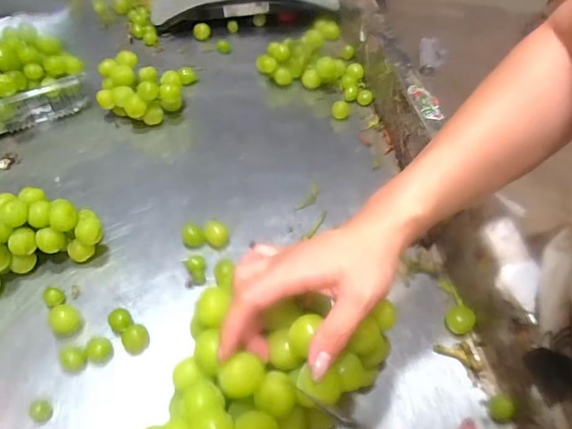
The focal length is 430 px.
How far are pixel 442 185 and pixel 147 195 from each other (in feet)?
1.158

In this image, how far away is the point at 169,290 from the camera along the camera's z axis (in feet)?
1.443

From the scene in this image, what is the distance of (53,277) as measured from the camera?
0.438 meters

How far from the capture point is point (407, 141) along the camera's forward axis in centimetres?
52.3

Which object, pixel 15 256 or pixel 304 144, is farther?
pixel 304 144

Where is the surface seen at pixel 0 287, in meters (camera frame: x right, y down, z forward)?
(-0.285, 0.073, 0.426)

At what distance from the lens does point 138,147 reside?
56.4cm

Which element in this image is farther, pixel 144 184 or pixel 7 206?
pixel 144 184

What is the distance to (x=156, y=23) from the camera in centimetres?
72.3

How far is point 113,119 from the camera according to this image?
58.5 cm

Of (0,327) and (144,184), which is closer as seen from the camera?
(0,327)

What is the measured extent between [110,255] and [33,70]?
30.2cm

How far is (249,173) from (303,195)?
79mm

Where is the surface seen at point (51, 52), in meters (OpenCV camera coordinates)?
(-0.351, -0.242, 0.637)

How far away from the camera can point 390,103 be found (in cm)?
56.9

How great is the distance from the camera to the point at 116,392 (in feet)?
1.241

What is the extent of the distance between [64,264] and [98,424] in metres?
0.171

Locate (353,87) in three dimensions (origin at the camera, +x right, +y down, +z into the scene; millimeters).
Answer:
(103, -192, 644)

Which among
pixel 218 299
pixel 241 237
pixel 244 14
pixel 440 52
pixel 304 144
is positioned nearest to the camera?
pixel 218 299

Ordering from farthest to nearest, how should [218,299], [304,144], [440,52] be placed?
[440,52] > [304,144] > [218,299]

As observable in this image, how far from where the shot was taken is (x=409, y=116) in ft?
1.693

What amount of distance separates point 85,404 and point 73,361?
42mm

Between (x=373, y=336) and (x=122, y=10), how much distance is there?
74.5 cm
